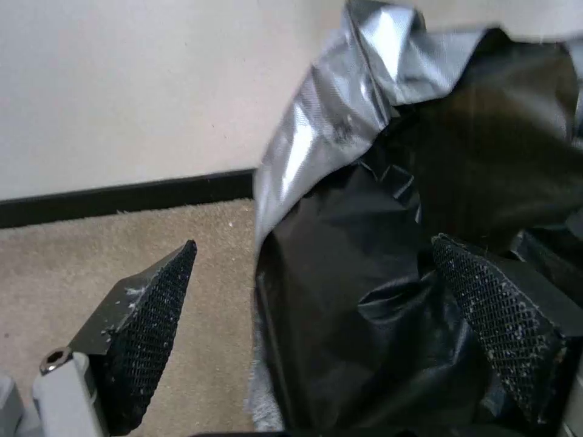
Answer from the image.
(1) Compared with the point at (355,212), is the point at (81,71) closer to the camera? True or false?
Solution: False.
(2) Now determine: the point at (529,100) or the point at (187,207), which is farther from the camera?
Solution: point at (187,207)
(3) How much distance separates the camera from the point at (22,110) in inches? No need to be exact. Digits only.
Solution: 19
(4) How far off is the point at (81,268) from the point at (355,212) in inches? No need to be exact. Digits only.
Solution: 22
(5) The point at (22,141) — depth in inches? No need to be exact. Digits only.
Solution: 20
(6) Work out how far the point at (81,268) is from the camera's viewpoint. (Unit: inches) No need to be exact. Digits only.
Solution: 21
